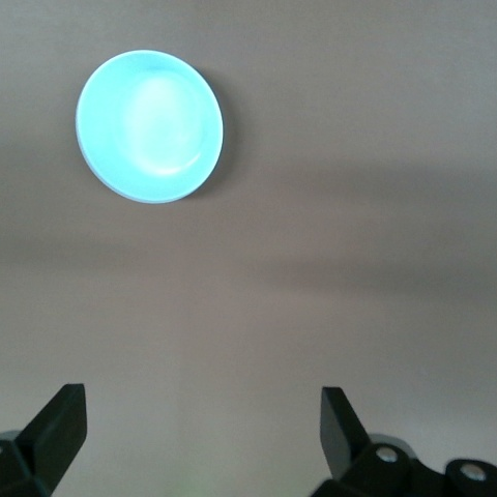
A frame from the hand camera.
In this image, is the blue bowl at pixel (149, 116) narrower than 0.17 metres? yep
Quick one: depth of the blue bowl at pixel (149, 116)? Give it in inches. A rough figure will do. 14
